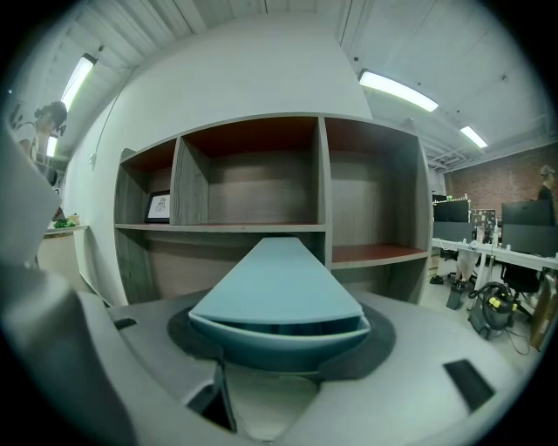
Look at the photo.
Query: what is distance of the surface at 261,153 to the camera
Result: 34.5 centimeters.
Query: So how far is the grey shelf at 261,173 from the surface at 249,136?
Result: 10.4 centimeters.
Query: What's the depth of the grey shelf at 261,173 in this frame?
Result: 34.7 centimeters.
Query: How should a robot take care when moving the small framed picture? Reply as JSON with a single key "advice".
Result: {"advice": "Grip it gently by the edges of the frame, keep off the front, and set it down slowly so it doesn't tip over."}
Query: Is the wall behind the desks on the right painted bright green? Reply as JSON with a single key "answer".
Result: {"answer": "no"}
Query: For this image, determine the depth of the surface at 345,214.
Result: 32.8 centimeters.
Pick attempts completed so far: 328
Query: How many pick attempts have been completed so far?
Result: So far, 328 pick attempts have been completed.
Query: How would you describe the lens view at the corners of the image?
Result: Dark and rounded, like a fisheye
